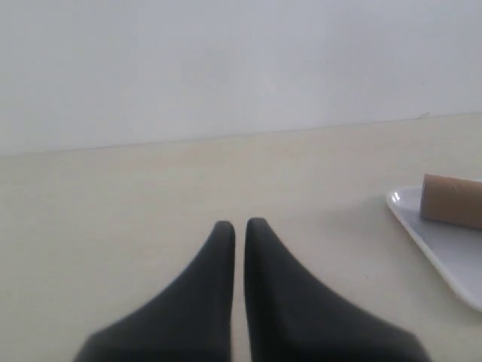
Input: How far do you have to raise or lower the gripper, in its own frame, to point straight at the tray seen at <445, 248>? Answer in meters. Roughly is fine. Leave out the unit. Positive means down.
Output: +0.15
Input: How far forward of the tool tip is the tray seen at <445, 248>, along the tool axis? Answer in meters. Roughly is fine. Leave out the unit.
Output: 0.23
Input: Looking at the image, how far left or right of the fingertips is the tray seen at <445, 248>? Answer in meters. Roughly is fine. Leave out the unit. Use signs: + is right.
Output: +0.21
